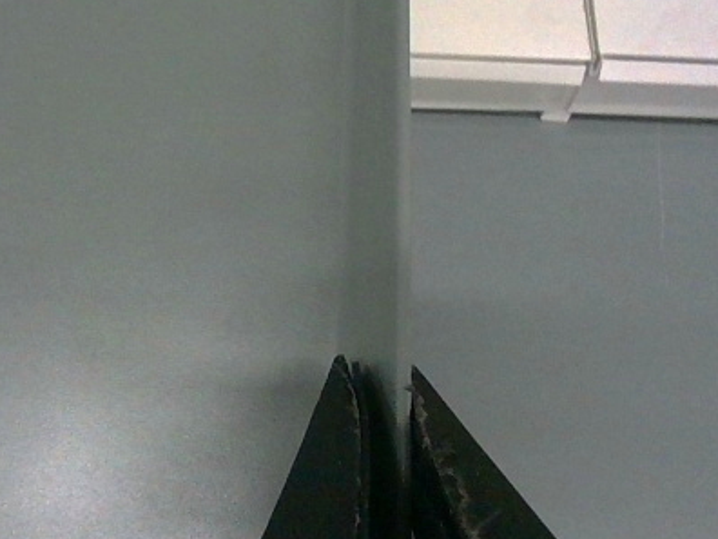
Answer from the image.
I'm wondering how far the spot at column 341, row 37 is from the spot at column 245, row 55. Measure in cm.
1.8 centimeters.
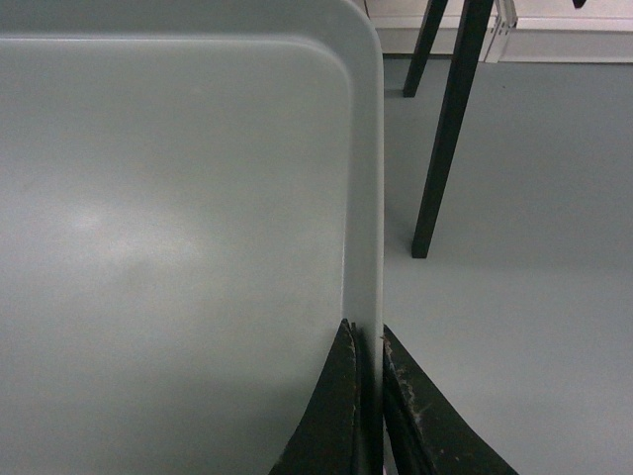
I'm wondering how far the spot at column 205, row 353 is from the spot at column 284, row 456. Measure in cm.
4.9 centimeters.
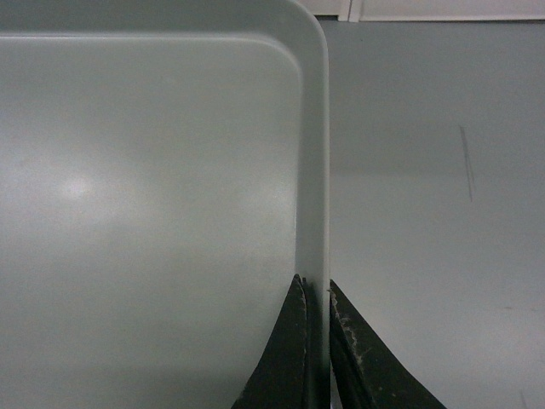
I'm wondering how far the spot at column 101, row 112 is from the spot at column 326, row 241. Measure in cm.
9.7 centimeters.
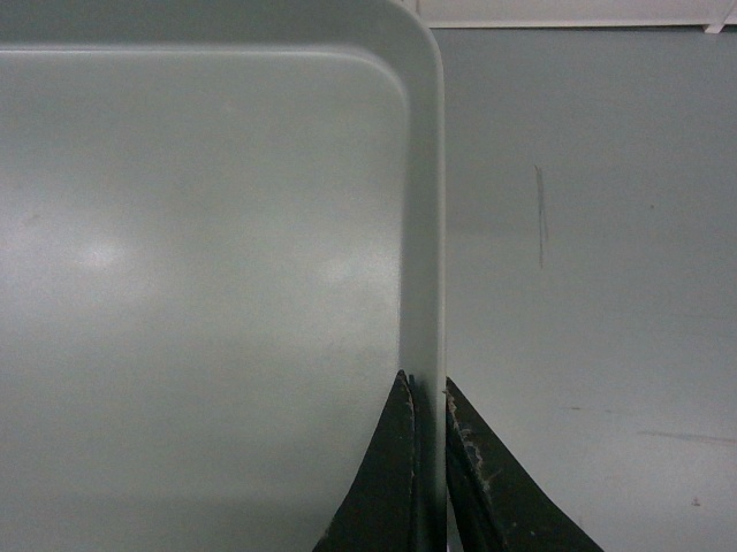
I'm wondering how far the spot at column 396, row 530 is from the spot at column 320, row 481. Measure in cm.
4.3 centimeters.
